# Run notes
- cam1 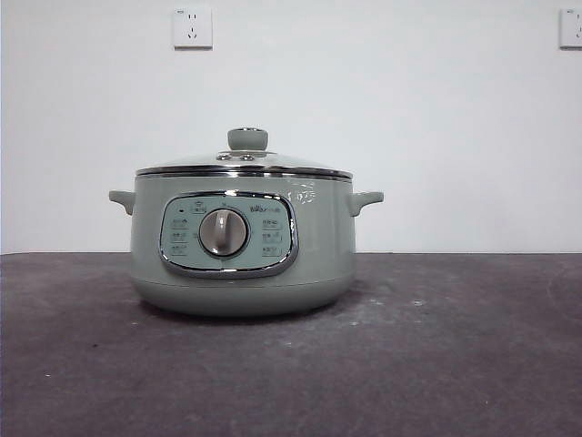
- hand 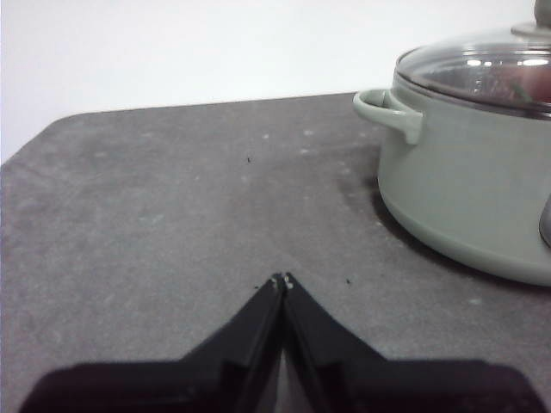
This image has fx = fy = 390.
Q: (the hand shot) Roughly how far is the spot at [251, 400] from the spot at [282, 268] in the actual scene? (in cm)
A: About 25.2 centimetres apart.
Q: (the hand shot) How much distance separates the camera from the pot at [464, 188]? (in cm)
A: Looks like 26.9 centimetres.
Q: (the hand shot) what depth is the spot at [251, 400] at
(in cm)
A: I'd say 7.9 centimetres.
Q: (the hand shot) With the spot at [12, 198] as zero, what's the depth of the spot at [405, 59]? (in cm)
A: Close to -11.6 centimetres.
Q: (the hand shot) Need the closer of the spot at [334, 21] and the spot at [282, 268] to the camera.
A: That would be the spot at [282, 268].
